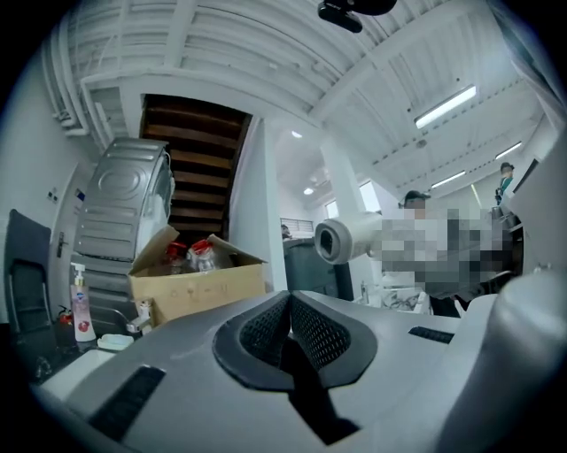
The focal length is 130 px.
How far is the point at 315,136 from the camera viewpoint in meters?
1.566

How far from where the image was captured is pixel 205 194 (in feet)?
5.943

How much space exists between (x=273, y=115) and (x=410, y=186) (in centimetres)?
445.6

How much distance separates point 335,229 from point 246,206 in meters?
1.399

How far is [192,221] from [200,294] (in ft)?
6.638

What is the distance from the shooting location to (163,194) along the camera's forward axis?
81.7 centimetres

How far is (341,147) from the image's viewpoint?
160.4 centimetres

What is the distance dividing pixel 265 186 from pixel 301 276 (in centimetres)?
78.1

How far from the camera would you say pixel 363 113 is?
4.614ft

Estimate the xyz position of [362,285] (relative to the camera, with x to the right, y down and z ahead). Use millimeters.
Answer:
(529, 420, 827)

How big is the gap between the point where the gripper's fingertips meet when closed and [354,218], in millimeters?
134

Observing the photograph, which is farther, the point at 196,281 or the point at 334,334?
the point at 196,281

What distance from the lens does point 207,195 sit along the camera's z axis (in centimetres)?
182.9

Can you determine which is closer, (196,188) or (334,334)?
(334,334)

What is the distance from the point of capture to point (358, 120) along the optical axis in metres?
1.531

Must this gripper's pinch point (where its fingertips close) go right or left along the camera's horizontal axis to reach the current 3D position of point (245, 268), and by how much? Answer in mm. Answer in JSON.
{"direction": "left", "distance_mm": 173}

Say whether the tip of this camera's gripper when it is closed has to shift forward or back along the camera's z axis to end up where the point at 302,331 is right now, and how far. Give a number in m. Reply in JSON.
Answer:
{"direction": "back", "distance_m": 0.025}

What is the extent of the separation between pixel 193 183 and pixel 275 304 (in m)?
2.060

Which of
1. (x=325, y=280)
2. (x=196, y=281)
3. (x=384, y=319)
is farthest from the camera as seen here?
(x=325, y=280)

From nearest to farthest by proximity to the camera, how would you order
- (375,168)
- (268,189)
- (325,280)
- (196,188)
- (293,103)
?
(268,189)
(325,280)
(293,103)
(196,188)
(375,168)

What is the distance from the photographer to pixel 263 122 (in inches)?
50.72

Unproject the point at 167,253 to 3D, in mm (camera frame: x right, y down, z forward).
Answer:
(-729, 170, 652)

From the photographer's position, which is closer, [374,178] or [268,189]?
[268,189]

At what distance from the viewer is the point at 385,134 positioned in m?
1.720

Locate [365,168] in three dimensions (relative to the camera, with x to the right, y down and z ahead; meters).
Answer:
(1.506, -1.111, 2.270)

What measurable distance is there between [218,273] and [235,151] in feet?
5.444

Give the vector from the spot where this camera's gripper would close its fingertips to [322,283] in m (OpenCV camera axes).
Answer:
(0.303, 0.455, 0.995)
